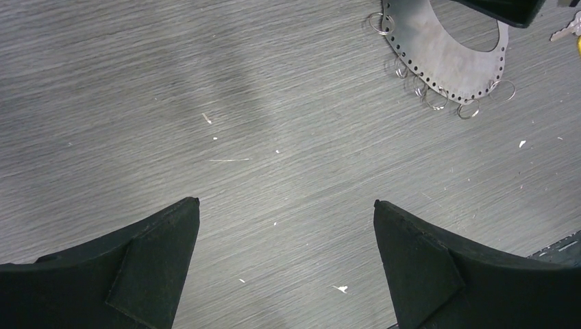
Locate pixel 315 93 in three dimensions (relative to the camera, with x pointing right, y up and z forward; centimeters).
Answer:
(2.2, 6.4, 26.0)

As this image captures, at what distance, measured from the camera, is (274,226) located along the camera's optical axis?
0.952ft

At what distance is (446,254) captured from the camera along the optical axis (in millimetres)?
79

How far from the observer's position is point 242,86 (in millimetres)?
240

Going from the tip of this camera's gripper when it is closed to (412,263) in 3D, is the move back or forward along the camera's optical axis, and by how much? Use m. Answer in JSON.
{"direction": "back", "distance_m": 0.049}

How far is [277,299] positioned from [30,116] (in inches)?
10.65

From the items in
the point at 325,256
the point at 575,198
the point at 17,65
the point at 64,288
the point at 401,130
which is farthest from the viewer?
the point at 575,198

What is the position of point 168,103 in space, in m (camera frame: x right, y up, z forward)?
(-0.094, 0.049, 0.228)

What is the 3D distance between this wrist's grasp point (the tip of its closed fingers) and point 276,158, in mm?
122

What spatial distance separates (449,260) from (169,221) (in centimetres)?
9.5

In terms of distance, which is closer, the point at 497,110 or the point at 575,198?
the point at 497,110

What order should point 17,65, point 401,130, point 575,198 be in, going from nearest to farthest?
point 17,65 < point 401,130 < point 575,198

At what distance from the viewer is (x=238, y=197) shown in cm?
26.9

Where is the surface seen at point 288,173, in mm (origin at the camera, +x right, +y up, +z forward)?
(-1, -7, 277)

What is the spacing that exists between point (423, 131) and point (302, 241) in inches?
6.69

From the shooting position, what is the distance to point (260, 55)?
237 mm

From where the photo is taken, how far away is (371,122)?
0.938 ft

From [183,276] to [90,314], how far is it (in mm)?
62

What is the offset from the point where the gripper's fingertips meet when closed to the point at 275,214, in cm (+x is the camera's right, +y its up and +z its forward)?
(-1.2, -2.9, 13.7)

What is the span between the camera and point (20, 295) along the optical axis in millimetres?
52

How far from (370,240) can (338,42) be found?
0.212 metres

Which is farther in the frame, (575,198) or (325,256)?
(575,198)

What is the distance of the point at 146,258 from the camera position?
9.5cm

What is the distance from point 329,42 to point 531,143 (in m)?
0.297

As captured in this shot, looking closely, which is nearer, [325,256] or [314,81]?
[314,81]

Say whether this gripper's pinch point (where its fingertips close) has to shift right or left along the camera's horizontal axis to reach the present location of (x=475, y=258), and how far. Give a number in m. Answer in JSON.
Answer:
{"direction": "right", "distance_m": 0.046}

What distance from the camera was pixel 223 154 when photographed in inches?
9.96
